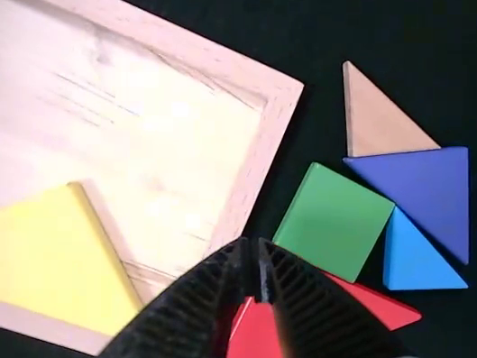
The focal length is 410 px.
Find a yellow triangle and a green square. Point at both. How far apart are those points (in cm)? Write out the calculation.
Yellow triangle: pixel (54, 261), depth ≈ 14.8 cm
Green square: pixel (334, 222), depth ≈ 16.0 cm
Gap in the image plane ≈ 10.3 cm
Depth gap = 16.0 - 14.8 = 1.2 cm
Total distance = sqrt(gap in the image plane^2 + depth gap^2) = sqrt(10.3^2 + 1.2^2) = 10.4 cm
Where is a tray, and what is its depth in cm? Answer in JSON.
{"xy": [268, 156], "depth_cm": 15.5}
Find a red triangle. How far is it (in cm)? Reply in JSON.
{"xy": [248, 351], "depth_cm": 16.2}
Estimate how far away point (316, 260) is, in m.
0.161
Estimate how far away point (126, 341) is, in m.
0.088
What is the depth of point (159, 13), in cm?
14.9
